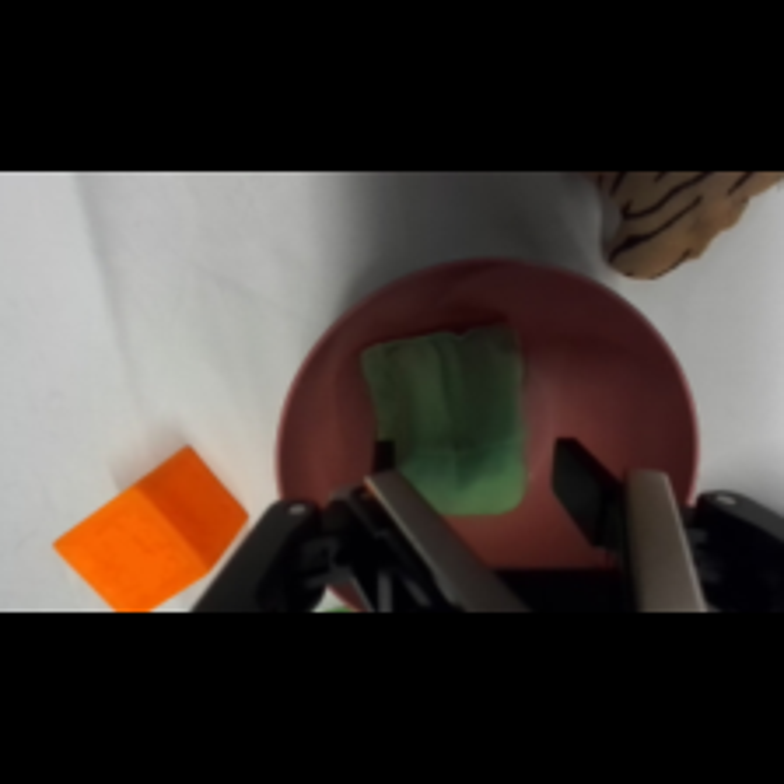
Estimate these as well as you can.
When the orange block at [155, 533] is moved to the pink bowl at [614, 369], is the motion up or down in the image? up
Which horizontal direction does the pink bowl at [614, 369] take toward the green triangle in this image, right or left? left
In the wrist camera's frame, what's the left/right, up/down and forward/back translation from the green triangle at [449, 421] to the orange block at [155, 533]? 0.139m left, 0.054m down, 0.011m forward
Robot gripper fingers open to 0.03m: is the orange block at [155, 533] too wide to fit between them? yes
